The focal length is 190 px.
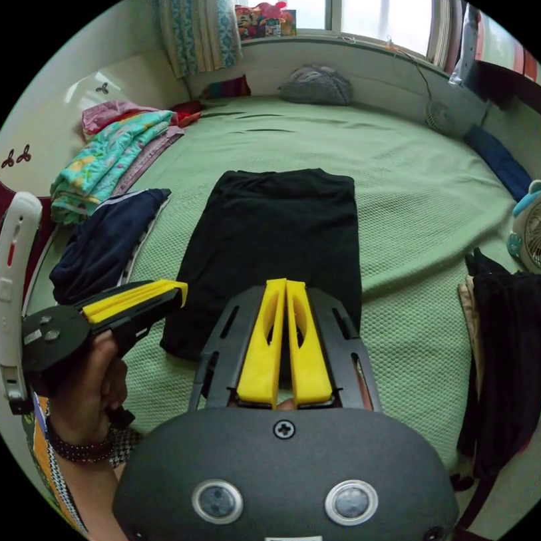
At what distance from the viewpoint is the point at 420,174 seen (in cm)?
37.8

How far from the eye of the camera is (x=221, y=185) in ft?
1.131

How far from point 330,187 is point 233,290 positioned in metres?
0.252

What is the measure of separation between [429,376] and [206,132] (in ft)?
3.205

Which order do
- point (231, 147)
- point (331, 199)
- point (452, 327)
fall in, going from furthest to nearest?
point (231, 147)
point (331, 199)
point (452, 327)

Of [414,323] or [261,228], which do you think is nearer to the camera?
[414,323]

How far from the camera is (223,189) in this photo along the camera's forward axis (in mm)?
332

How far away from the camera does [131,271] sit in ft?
0.981

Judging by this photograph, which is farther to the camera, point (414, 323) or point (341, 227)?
point (341, 227)

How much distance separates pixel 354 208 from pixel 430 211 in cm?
20.0

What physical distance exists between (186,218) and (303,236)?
23.3cm

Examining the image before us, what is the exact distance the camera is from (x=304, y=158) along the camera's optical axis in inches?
16.61

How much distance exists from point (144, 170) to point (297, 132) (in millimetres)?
542

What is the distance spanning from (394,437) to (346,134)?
0.747 metres

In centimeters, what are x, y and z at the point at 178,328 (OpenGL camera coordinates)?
(-13.0, -7.7, -23.6)

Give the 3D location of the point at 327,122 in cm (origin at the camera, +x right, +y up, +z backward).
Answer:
(20.3, 59.5, -58.9)

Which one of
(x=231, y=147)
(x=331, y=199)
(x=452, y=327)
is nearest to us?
(x=452, y=327)

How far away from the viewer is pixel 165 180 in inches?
18.27

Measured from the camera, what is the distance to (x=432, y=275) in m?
0.226

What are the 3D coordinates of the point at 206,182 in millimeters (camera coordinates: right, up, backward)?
(-154, 209, -408)

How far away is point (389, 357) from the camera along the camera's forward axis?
0.192m

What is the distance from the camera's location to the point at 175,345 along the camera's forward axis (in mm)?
226

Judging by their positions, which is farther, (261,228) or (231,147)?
(231,147)
